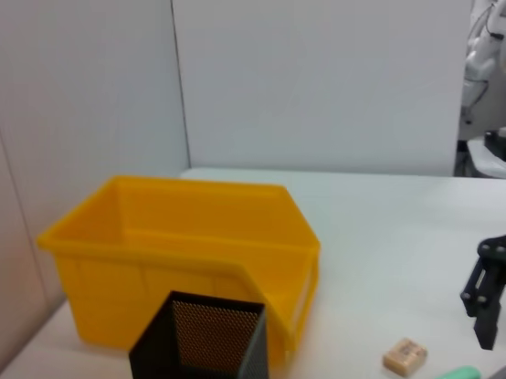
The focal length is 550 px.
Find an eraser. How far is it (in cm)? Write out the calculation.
Pixel: (405, 357)
Edges: (391, 371), (418, 344)
Size in pixels = √((418 - 391)² + (371 - 344)²) = 38 px
Physical size ≈ 3.4 cm
Distance from the camera = focal length · physical size / size in pixels = 550 · 3.4 / 38 = 49.2 cm
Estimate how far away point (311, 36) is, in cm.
76.2
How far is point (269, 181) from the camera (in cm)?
82.4
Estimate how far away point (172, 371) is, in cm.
33.5
